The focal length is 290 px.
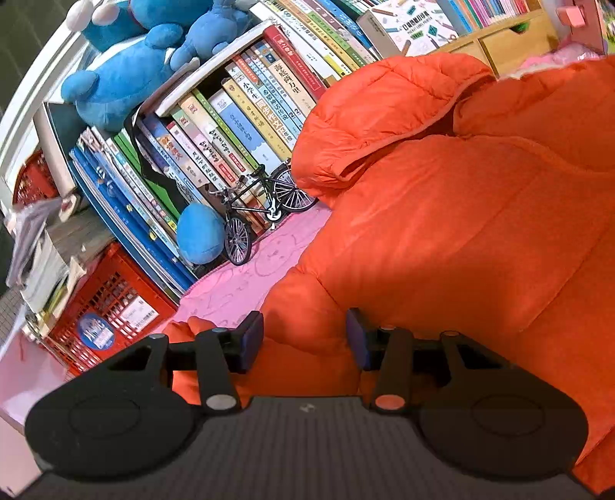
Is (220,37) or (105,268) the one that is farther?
(105,268)

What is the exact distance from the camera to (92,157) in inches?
11.81

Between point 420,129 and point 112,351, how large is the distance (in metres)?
0.576

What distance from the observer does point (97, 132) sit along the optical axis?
0.978 feet

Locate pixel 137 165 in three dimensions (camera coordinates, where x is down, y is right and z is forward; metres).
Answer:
(-0.116, -0.237, 0.340)

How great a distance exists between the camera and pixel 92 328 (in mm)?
394

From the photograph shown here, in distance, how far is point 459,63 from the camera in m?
0.231

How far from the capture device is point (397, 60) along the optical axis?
0.943ft

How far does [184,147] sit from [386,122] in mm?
263

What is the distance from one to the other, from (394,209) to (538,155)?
99 millimetres

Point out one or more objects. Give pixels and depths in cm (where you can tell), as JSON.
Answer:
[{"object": "blue rounded toy", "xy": [200, 233], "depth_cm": 34.0}, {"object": "toy bicycle", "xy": [265, 208], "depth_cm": 38.9}, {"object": "red crate", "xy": [112, 308], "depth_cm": 38.0}, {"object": "pink patterned cloth", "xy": [246, 277], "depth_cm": 32.7}, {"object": "puffy orange hooded jacket", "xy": [461, 231]}]

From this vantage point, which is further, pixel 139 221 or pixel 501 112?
pixel 139 221

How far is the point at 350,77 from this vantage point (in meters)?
0.306

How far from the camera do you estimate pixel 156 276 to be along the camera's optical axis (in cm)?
38.1

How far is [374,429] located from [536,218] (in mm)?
115

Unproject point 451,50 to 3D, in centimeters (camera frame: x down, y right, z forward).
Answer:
(-28.1, 20.6, 29.6)

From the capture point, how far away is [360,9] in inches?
12.86
